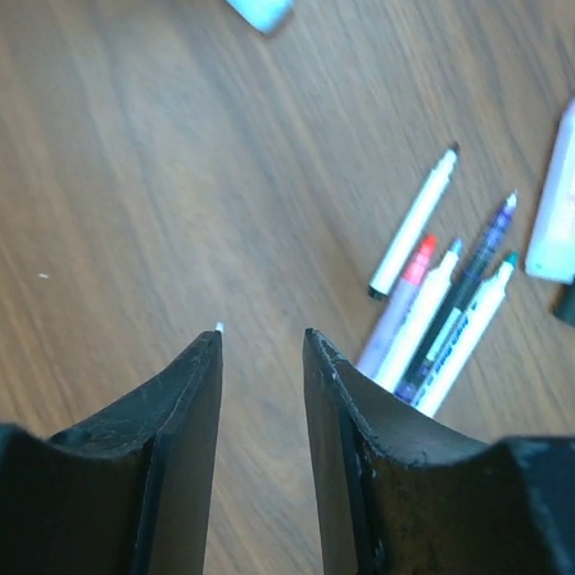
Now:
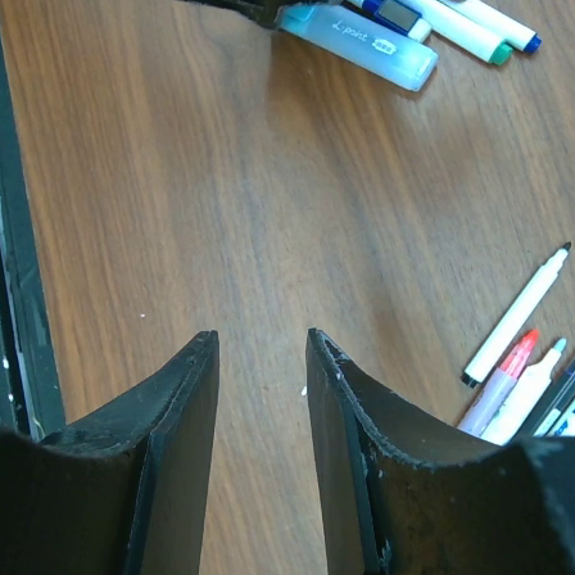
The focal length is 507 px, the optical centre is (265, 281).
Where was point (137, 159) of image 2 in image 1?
[5, 107]
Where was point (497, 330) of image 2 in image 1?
[396, 241]
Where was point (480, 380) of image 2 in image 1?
[386, 292]
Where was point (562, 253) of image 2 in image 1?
[451, 155]
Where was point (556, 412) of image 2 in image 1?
[457, 311]
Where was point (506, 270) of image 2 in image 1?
[400, 179]
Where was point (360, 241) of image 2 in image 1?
[254, 168]
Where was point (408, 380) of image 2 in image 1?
[319, 301]
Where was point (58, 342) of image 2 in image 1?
out of view
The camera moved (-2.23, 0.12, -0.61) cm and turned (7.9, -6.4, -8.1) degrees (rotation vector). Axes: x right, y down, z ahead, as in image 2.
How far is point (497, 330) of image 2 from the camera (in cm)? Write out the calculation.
Same point in image 1: (396, 241)
Lens distortion: small
With the camera's turn undone = (396, 241) rotated by (-7.9, 6.4, 8.1) degrees = (458, 334)
Shift in x = 458 − 497 = -39 px
Pixels from centre = 458 − 265 = 193 px
Depth = (focal length × move right − pixels from centre × move ahead) / shift = (507 × (-2.23) − 193 × (-0.61)) / (-39) = (-1130.61 − (-117.73)) / (-39) = -1012.88 / (-39) = 26.0 cm
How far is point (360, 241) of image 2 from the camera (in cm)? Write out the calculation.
Same point in image 1: (254, 168)
Lens distortion: small
With the camera's turn undone = (254, 168) rotated by (-7.9, 6.4, 8.1) degrees = (321, 243)
Shift in x = 321 − 360 = -39 px
Pixels from centre = 321 − 265 = 56 px
Depth = (focal length × move right − pixels from centre × move ahead) / shift = (507 × (-2.23) − 56 × (-0.61)) / (-39) = (-1130.61 − (-34.16)) / (-39) = -1096.45 / (-39) = 28.1 cm
